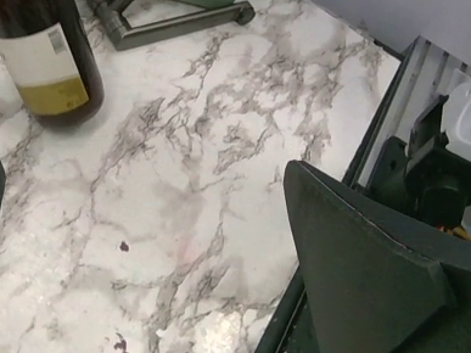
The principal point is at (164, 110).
Q: What translation, in cm, carries the fingertip point onto the white label? Express it along the camera axes: x right, y down, z forward.
A: (-9.5, -5.9, 24.0)
